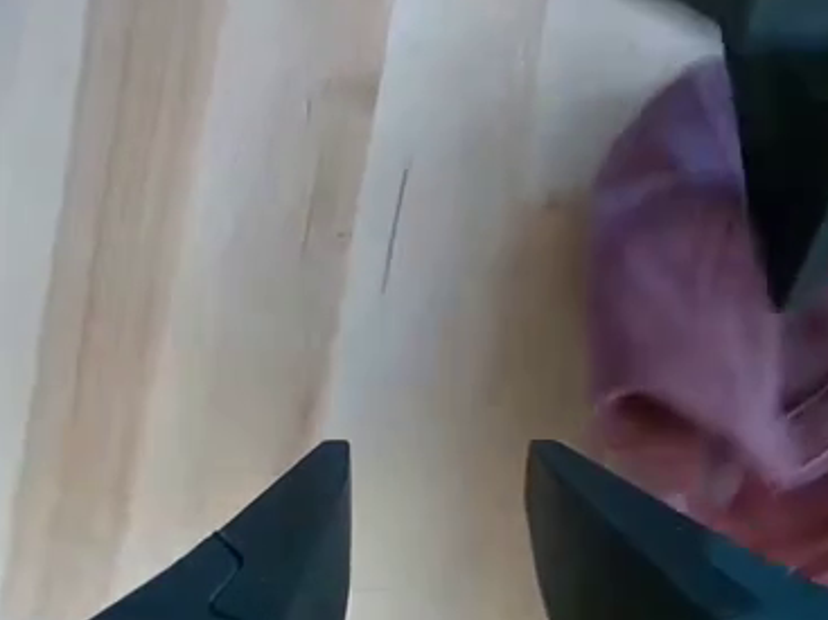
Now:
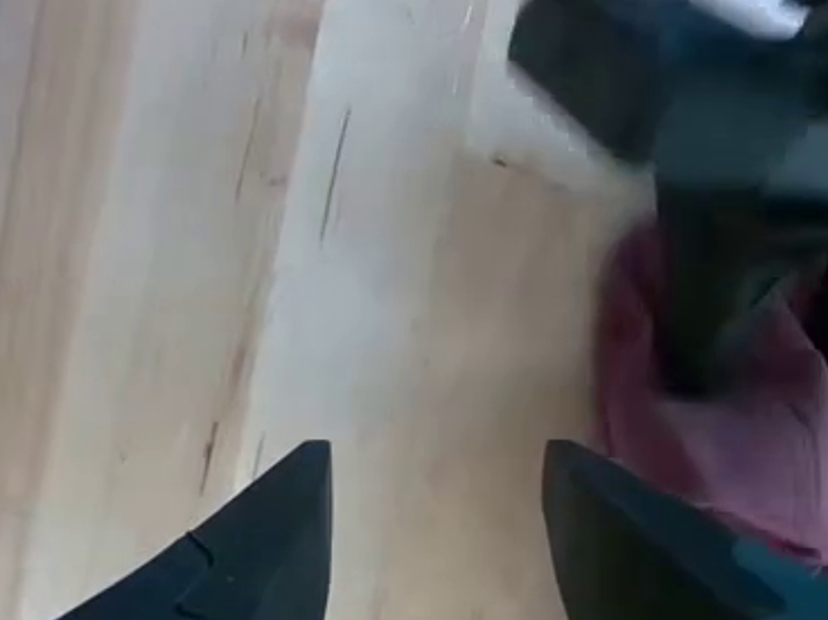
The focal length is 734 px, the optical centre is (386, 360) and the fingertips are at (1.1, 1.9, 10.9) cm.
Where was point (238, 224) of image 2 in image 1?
[304, 276]
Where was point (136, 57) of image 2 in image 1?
[208, 128]
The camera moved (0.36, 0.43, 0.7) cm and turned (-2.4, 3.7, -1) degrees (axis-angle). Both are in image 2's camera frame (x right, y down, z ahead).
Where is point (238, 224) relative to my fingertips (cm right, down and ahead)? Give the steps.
Match in image 1: (304, 276)
Lens distortion: small
Corrected for the turn = (304, 276) rotated by (2.4, -3.7, 1) degrees = (257, 242)
Shift in x = 257 - 238 = 19 px
Pixels from centre = 257 - 386 = -129 px
Depth = (focal length * move right - pixels from centre * move ahead) / shift = (734 * 0.36 - (-129) * 0.7) / 19 = (264.24 - (-90.3)) / 19 = 354.54 / 19 = 18.7 cm
Right of the camera = (x - centre x) * depth / focal length = (238 - 386) * 18.7 / 734 = -3.8 cm
Down from the camera = (y - centre y) * depth / focal length = (224 - 360) * 18.7 / 734 = -3.5 cm
From the fingertips = (right, down, depth) - fingertips = (-3.8, -3.5, 18.7) - (1.1, 1.9, 10.9) = (-4.9, -5.4, 7.8) cm
Is that point where the fingertips would close? no
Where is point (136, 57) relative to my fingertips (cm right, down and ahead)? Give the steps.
Match in image 1: (208, 128)
Lens distortion: small
Corrected for the turn = (208, 128) rotated by (2.4, -3.7, 1) degrees = (158, 86)
Shift in y = 86 - 57 = 29 px
Pixels from centre = 86 - 360 = -274 px
Depth = (focal length * move down - pixels from centre * move ahead) / shift = (734 * 0.43 - (-274) * 0.7) / 29 = (315.62 - (-191.8)) / 29 = 507.42 / 29 = 17.5 cm
Right of the camera = (x - centre x) * depth / focal length = (136 - 386) * 17.5 / 734 = -6.0 cm
Down from the camera = (y - centre y) * depth / focal length = (57 - 360) * 17.5 / 734 = -7.2 cm
From the fingertips = (right, down, depth) - fingertips = (-6.0, -7.2, 17.5) - (1.1, 1.9, 10.9) = (-7.1, -9.1, 6.6) cm
Is that point where the fingertips would close? no
